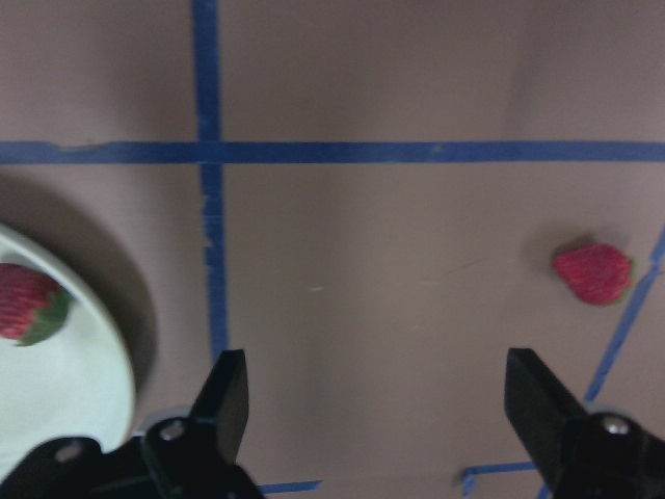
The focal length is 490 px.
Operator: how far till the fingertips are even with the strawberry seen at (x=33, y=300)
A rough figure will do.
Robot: approx. 4 cm
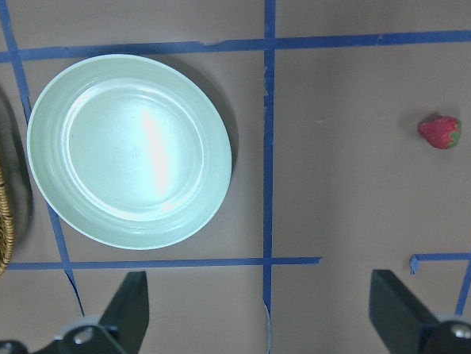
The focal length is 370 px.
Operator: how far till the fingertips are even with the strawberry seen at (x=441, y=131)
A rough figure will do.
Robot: approx. 20 cm
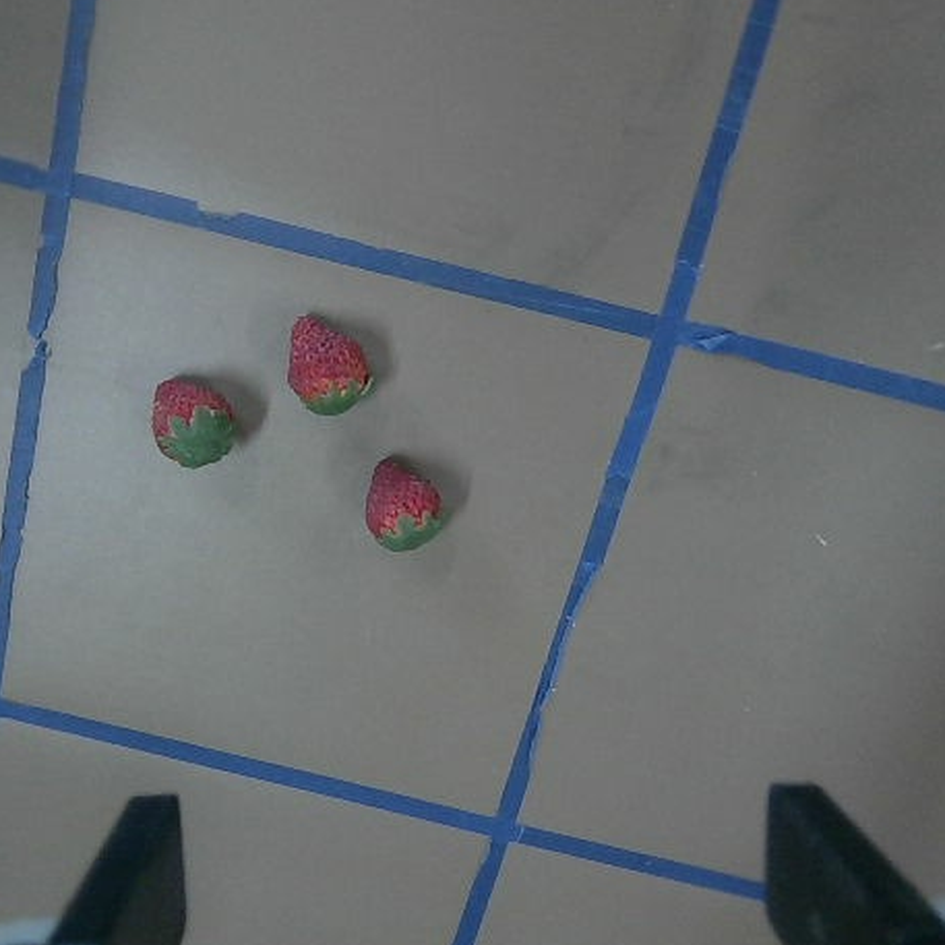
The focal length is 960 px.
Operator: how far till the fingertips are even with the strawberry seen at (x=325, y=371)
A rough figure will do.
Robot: approx. 21 cm
